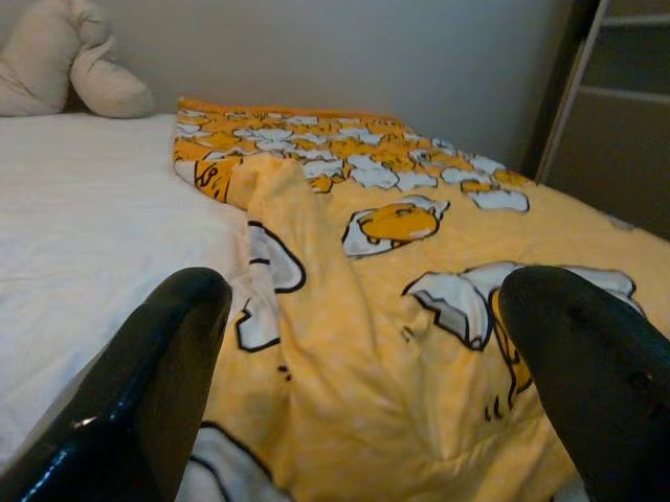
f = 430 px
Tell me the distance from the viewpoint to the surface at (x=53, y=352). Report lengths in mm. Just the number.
370
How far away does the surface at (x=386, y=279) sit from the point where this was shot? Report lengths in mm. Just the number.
493
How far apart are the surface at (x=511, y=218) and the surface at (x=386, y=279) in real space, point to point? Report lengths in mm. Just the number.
326
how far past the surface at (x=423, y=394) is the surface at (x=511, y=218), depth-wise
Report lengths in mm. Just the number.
316
